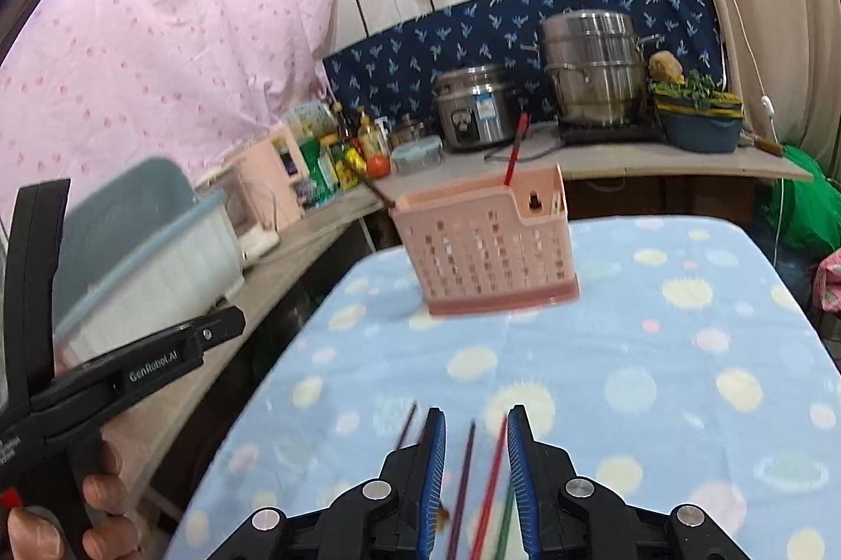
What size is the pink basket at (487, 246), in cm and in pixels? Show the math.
Physical size ≈ 17.7 cm
Edges: (408, 255), (567, 230)
Size in the image = √((567 - 408)² + (255 - 230)²) = 161 px
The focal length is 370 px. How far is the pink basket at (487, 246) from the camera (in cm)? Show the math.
Distance from the camera = focal length · physical size / size in the image = 370 · 17.7 / 161 = 40.7 cm
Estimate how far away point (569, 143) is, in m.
0.841
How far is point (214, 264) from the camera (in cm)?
48.7
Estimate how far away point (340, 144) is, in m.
1.040
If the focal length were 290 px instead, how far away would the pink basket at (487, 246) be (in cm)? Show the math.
Distance from the camera = focal length · physical size / size in the image = 290 · 17.7 / 161 = 31.9 cm
